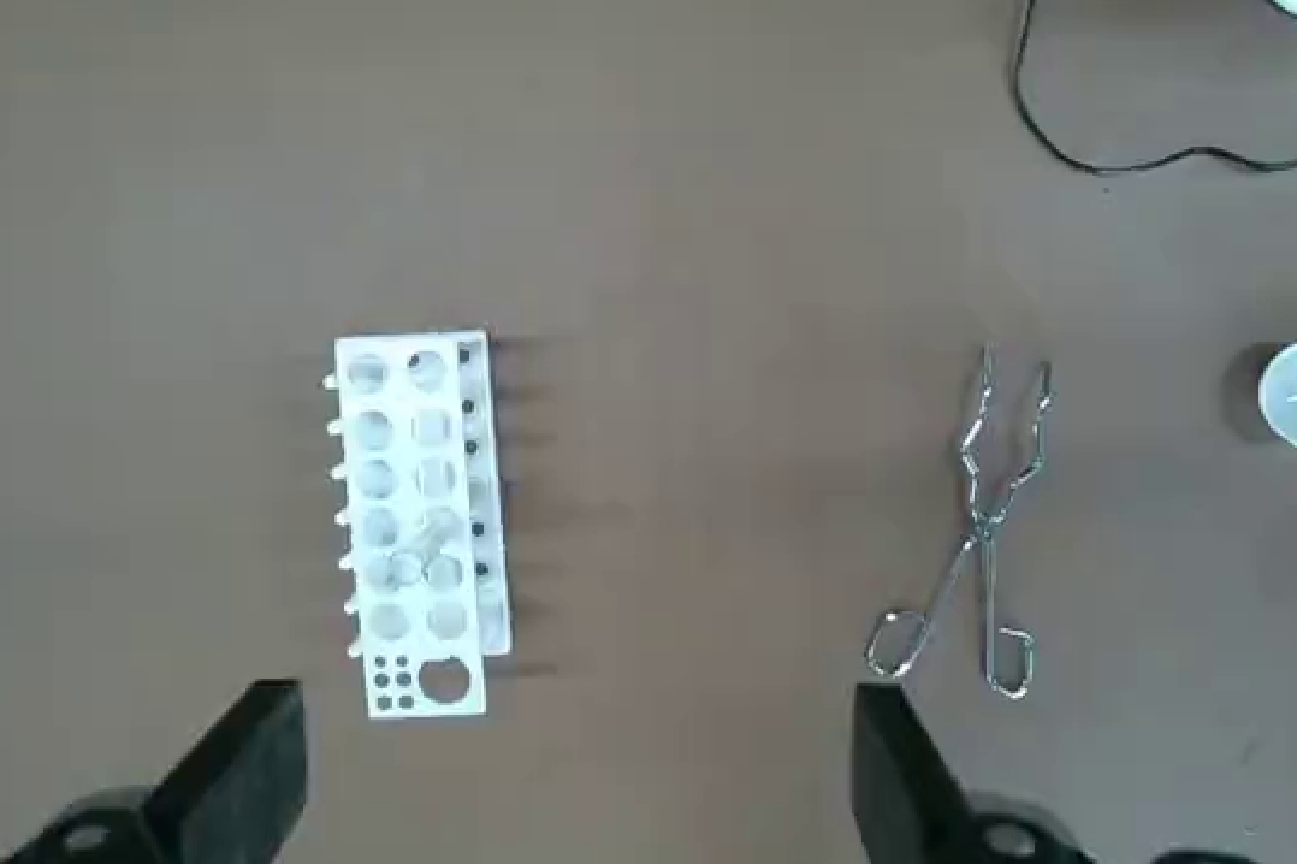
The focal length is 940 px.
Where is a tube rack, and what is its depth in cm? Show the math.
Pixel: (417, 521)
Edges: (406, 336), (433, 715)
Size in pixels = sqrt((433 - 406)^2 + (715 - 336)^2) = 380 px
True size ≈ 22.3 cm
Depth = focal length * true size / size in pixels = 940 * 22.3 / 380 = 55.2 cm
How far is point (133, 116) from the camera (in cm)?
60.6
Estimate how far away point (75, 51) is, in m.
0.603
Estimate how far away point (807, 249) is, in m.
0.605
